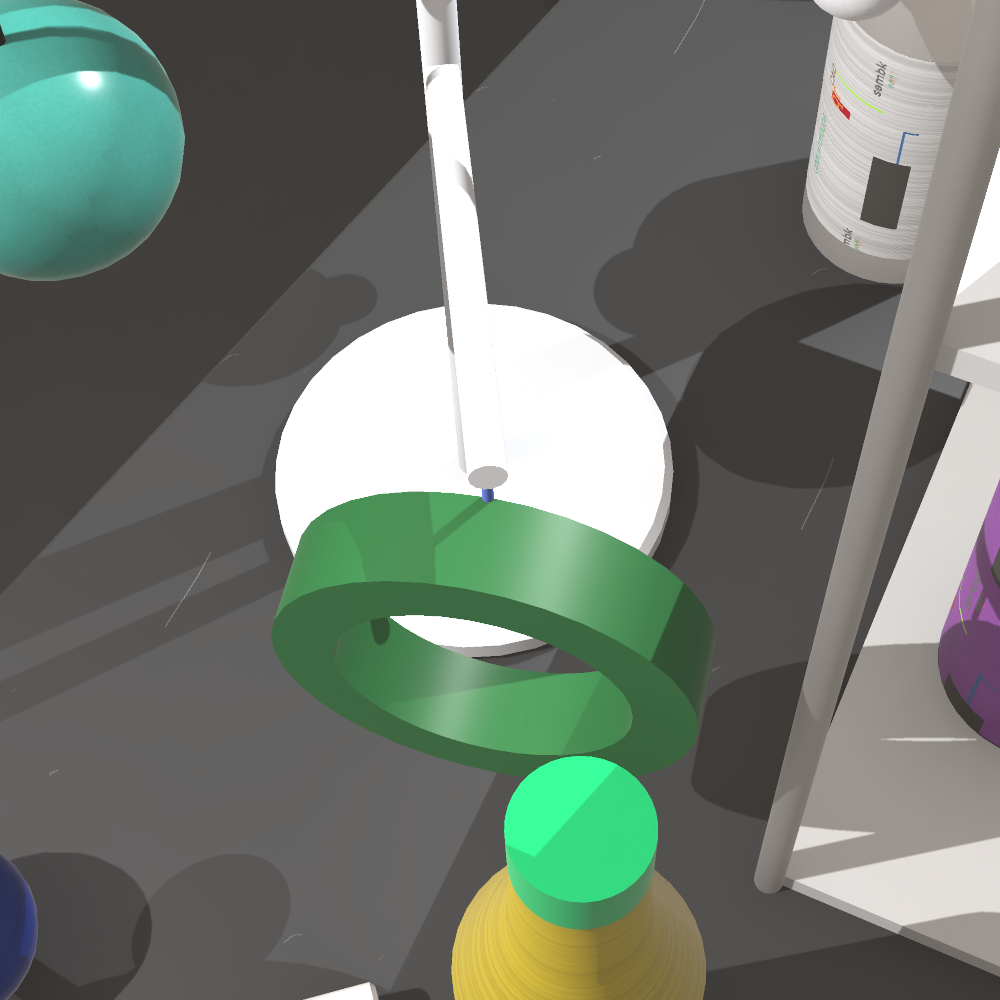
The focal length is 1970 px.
(1) what is distance of the spot at pixel 551,795 to the camera
Use m. Round it.
Solution: 0.39 m
(2) how much further is the spot at pixel 817,878 than the spot at pixel 495,570 from the cam
Use m. Round it.
Solution: 0.16 m
(3) Looking at this photo, what's the depth of the spot at pixel 284,914 in m? Round it.
Solution: 0.62 m
(4) Need to know the nearer one: the spot at pixel 538,594 or the spot at pixel 2,960.
Solution: the spot at pixel 538,594
(5) Quick one: depth of the spot at pixel 949,482 in m? Round it.
Solution: 0.67 m
